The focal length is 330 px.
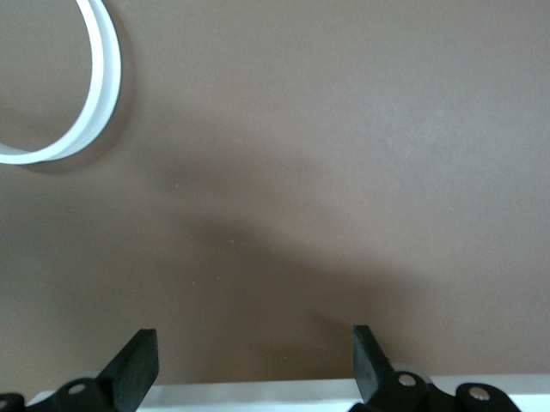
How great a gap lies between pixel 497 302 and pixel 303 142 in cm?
20.3

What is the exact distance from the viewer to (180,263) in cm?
28.2

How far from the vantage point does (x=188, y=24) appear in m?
0.24

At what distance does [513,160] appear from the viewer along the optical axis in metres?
0.24

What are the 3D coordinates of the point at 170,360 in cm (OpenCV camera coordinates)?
(-9.9, 13.9, 30.5)

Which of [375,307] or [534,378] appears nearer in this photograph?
[534,378]

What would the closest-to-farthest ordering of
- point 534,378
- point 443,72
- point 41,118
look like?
point 534,378, point 443,72, point 41,118

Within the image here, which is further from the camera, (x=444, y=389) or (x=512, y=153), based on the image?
(x=512, y=153)

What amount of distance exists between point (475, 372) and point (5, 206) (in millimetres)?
428

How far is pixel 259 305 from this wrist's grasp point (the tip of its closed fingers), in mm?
122

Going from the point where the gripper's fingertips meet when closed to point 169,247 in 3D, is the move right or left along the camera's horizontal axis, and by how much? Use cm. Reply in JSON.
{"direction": "left", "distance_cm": 8.1}

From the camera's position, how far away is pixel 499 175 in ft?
0.81

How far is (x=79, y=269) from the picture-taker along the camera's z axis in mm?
291

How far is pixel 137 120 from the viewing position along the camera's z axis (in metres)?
0.26

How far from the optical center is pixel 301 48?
0.779ft

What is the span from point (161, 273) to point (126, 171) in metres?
0.09

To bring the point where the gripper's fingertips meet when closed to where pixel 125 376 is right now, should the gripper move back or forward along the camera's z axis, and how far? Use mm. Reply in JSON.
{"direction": "back", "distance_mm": 45}

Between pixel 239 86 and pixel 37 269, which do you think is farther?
pixel 37 269

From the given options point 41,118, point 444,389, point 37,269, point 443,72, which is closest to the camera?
point 444,389

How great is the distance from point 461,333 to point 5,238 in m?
0.40

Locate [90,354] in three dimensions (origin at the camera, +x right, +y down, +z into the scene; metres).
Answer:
(-0.176, 0.136, 0.311)

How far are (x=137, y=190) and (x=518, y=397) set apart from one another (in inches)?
11.05

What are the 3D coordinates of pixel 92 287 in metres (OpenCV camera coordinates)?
(-0.165, 0.069, 0.294)

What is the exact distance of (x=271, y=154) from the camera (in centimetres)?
25.6

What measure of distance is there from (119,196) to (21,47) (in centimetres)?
13.3

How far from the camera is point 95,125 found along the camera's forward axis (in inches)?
9.93

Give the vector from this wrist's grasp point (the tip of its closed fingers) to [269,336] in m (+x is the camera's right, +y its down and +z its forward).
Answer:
(0.003, 0.049, 0.127)
